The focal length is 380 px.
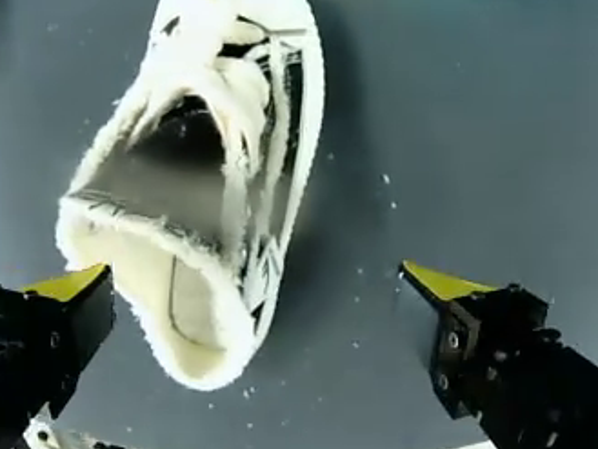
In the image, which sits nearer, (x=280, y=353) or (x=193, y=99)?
(x=193, y=99)

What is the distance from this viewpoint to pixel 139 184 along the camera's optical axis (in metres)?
0.135

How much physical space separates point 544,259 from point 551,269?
0.014 m

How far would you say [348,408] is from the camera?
0.286m

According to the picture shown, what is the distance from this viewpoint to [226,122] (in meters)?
0.146

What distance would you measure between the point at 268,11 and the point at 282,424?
0.301m

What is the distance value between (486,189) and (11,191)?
1.171 feet

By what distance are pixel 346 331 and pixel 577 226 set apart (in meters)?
0.192

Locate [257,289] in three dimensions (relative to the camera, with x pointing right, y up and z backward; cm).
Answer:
(-2.0, -3.4, -19.3)

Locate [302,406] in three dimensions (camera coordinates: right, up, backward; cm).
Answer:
(0.6, -14.8, -28.7)

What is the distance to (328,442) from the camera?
0.982ft

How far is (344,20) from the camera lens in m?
0.209

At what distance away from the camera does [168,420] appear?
30.2cm

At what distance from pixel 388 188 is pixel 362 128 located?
0.134 ft

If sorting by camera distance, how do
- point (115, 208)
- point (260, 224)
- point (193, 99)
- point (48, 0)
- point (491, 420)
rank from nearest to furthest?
point (491, 420)
point (115, 208)
point (193, 99)
point (260, 224)
point (48, 0)

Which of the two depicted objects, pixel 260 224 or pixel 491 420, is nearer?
pixel 491 420

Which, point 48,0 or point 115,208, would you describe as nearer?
point 115,208

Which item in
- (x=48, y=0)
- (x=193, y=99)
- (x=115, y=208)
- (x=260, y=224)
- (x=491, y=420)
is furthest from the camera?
(x=48, y=0)

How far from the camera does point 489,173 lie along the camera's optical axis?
0.232m

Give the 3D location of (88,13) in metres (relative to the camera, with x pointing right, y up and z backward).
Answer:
(-0.149, 0.143, -0.210)

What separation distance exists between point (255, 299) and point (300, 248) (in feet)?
0.204

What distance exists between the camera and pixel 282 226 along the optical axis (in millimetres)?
205

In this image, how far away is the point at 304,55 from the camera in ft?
0.581
